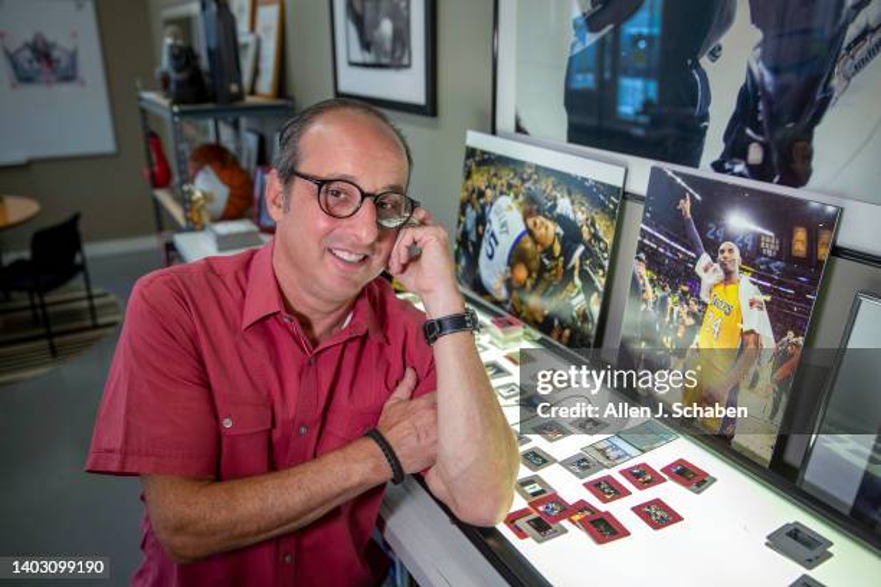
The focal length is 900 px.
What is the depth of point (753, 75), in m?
0.949
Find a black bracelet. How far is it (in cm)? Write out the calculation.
Position in the image: (387, 455)
Endpoints: (373, 429), (402, 481)
Size in pixels = sqrt((402 - 373)**2 + (481 - 429)**2) = 60 px
Actual size ~ 6.5 cm
Depth = focal length * actual size / size in pixels = 900 * 6.5 / 60 = 97.5 cm
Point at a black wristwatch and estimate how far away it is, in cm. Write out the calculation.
Position in the image: (451, 325)
Endpoints: (422, 331), (477, 318)
Size in pixels = sqrt((477 - 422)**2 + (331 - 318)**2) = 57 px
Actual size ~ 6.2 cm
Depth = focal length * actual size / size in pixels = 900 * 6.2 / 57 = 97.9 cm
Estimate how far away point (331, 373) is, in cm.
104.8
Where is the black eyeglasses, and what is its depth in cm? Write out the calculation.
Position in the image: (354, 197)
Endpoints: (294, 174), (412, 215)
Size in pixels = sqrt((412 - 294)**2 + (215 - 174)**2) = 125 px
Actual size ~ 13.7 cm
Depth = focal length * actual size / size in pixels = 900 * 13.7 / 125 = 98.6 cm
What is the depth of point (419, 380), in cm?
109.0
